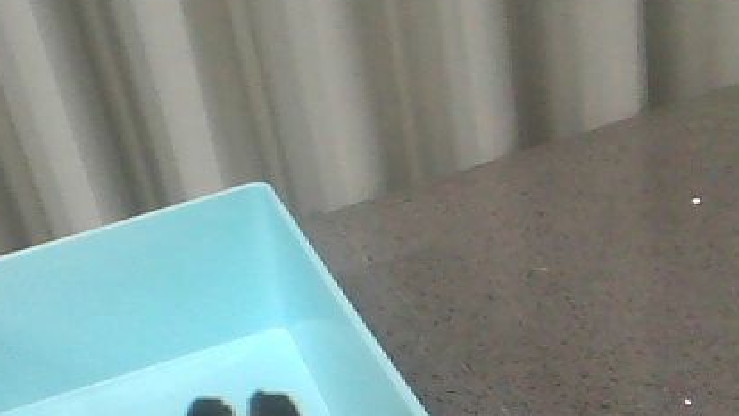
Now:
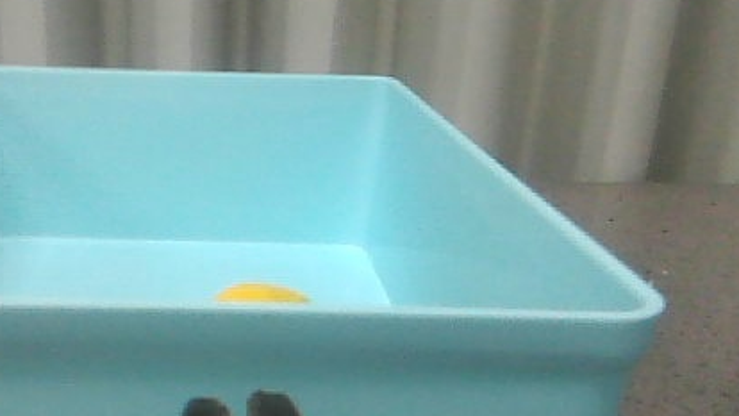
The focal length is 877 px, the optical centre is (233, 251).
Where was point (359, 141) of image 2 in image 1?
[254, 245]
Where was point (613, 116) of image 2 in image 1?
[474, 107]
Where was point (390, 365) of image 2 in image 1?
out of view
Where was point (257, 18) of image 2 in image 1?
[135, 114]
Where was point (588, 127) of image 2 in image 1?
[456, 121]
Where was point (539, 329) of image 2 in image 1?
out of view
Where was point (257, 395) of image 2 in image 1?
on the gripper
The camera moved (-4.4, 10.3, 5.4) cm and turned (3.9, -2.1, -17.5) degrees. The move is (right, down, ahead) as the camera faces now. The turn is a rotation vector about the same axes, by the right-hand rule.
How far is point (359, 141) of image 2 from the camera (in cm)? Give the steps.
In image 1: (254, 245)
Lens distortion: small
With the camera's turn undone = (254, 245) rotated by (-3.9, 2.1, 17.5) degrees = (278, 315)
Disparity in y = 315 − 141 = 174 px
Pixels from centre = 315 − 251 = 64 px
Depth = (focal length × move down − pixels from centre × move ahead) / disparity = (877 × 10.3 − 64 × 5.4) / 174 = (9033.1 − 345.6) / 174 = 8687.5 / 174 = 49.9 cm
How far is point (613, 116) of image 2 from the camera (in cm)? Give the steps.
In image 1: (474, 107)
Lens distortion: small
With the camera's turn undone = (474, 107) rotated by (-3.9, 2.1, 17.5) degrees = (530, 250)
Disparity in y = 250 − 116 = 134 px
Pixels from centre = 250 − 251 = -1 px
Depth = (focal length × move down − pixels from centre × move ahead) / disparity = (877 × 10.3 − (-1) × 5.4) / 134 = (9033.1 − (-5.4)) / 134 = 9038.5 / 134 = 67.5 cm
